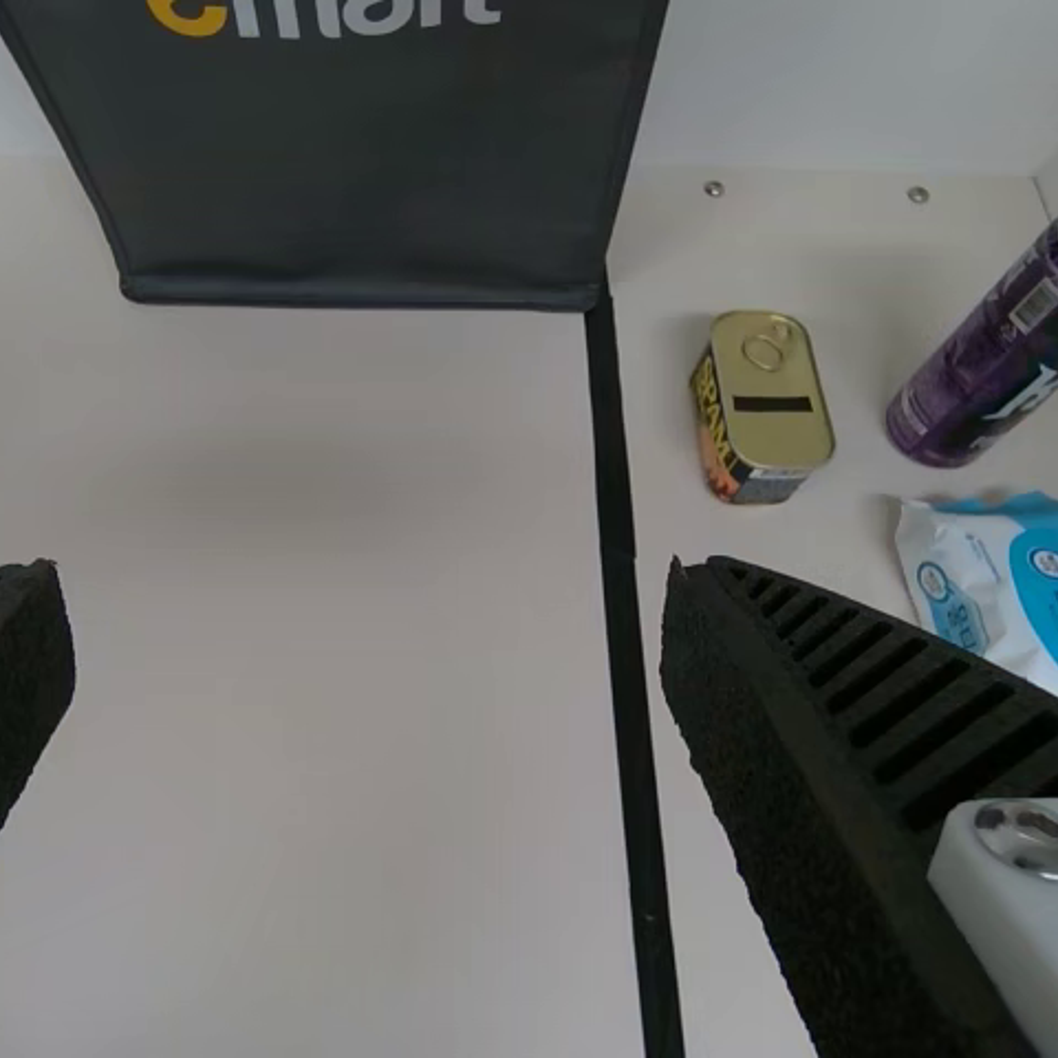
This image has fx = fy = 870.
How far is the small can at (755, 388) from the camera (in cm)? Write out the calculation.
Actual size ≈ 10.9 cm
Edge pixels: (740, 310), (778, 501)
Size in pixels = √((778 - 740)² + (501 - 310)²) = 195 px
Depth = focal length · actual size / size in pixels = 870 · 10.9 / 195 = 48.6 cm
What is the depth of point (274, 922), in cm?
39.4
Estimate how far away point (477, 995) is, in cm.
38.3
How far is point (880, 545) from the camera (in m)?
0.48
